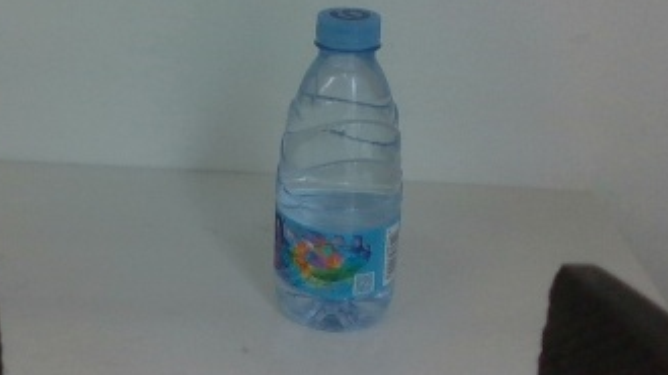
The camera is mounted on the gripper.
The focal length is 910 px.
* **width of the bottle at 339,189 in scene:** 6 centimetres
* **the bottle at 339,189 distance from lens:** 46 centimetres
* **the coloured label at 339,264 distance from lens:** 47 centimetres
